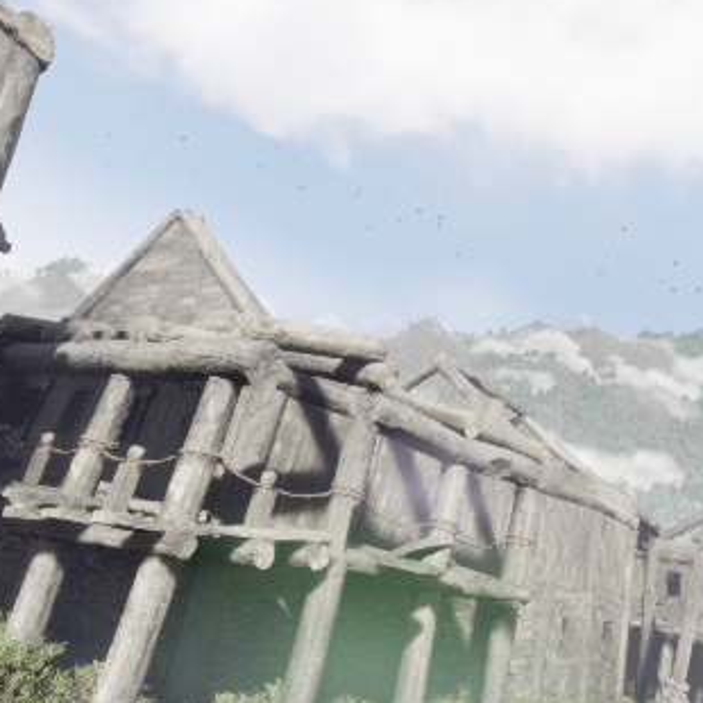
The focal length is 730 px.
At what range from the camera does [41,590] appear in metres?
9.77

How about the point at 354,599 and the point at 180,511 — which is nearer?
the point at 180,511

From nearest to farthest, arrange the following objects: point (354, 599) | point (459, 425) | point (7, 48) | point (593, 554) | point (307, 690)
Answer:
point (307, 690) → point (7, 48) → point (459, 425) → point (354, 599) → point (593, 554)

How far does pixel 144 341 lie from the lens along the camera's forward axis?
1106cm

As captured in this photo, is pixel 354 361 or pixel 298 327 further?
pixel 354 361

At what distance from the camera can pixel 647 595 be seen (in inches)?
866

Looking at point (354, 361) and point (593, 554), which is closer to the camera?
point (354, 361)

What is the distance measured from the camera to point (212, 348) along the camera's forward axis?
9337 mm

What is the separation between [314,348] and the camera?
1006 cm

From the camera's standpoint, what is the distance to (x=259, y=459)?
38.2 feet

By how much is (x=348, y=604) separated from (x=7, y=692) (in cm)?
578

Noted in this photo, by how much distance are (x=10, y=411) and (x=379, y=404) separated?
36.9 ft

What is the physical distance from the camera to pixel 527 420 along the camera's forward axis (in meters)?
24.9

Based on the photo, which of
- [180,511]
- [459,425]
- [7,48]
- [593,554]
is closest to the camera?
[180,511]

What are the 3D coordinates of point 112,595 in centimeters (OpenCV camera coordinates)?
(-387, 410, 1259)

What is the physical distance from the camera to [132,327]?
11.5m

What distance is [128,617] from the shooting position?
26.4 ft

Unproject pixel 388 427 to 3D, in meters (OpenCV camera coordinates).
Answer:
(0.61, 1.15, 10.70)

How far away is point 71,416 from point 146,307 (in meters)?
2.75

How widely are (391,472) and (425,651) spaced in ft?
12.3

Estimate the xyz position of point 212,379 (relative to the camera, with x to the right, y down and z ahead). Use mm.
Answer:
(-1603, 375, 9066)

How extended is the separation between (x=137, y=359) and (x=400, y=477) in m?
5.73

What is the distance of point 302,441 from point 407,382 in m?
10.9
